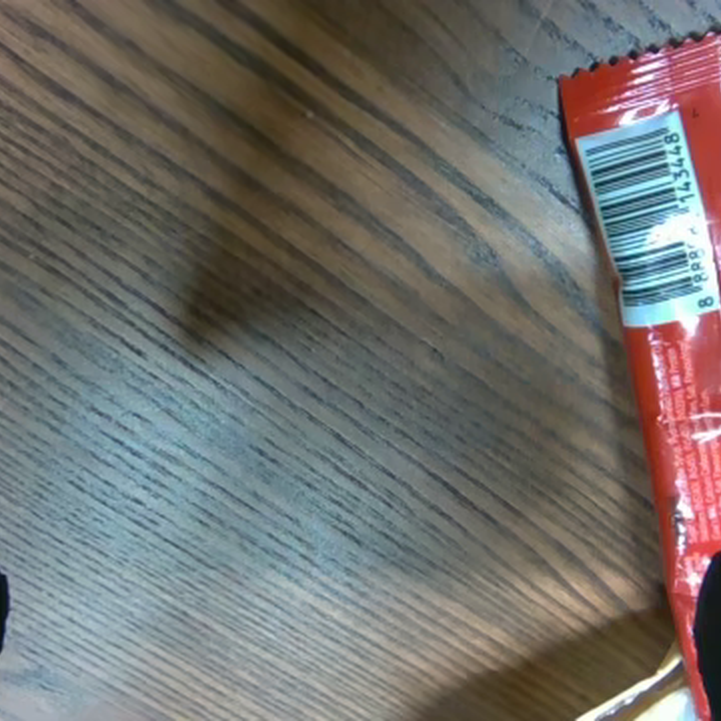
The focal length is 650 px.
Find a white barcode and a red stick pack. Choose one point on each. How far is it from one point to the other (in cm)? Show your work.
White barcode: pixel (651, 221), depth ≈ 10.5 cm
Red stick pack: pixel (679, 113), depth ≈ 10.0 cm
Gap in the image plane ≈ 1.6 cm
Depth gap = 10.5 − 10.0 = 0.5 cm
Straight-line distance = √(gap in the image plane² + depth gap²) = √(1.6² + 0.5²) = 1.7 cm
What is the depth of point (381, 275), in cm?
11.9
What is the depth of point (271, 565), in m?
0.146
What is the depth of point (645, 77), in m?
0.101
